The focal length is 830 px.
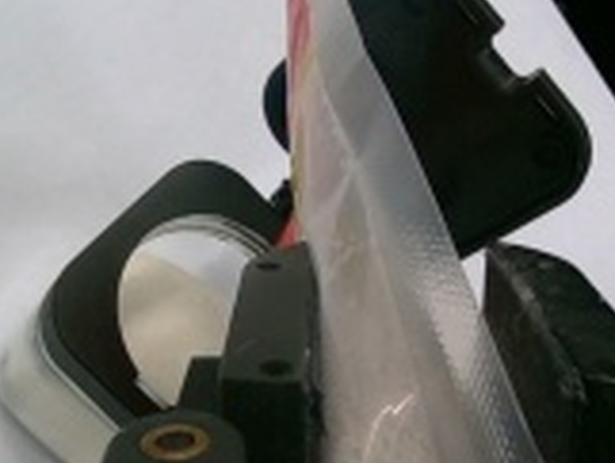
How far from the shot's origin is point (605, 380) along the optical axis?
0.254 feet

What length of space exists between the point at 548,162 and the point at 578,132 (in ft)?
0.034

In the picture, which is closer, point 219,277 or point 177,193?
point 177,193

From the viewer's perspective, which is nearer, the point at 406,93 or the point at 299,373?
the point at 299,373

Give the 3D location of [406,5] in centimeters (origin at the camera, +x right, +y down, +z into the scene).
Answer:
(2.3, -5.3, 19.9)

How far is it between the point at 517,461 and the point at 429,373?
1.3 centimetres

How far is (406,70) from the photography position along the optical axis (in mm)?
206

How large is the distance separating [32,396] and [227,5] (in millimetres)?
201

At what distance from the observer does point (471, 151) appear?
20.8cm

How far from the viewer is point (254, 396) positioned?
79mm

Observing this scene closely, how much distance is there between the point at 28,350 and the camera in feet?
0.726

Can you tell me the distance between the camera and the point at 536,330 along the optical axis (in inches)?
3.54

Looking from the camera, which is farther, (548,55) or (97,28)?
(548,55)

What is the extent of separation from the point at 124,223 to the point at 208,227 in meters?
0.026

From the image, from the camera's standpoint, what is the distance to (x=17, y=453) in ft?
0.845

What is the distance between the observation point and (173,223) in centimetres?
22.4

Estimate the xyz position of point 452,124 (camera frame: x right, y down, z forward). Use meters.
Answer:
(0.036, -0.026, 0.207)

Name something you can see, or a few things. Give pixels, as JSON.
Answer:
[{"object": "clear packet", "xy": [380, 418]}]
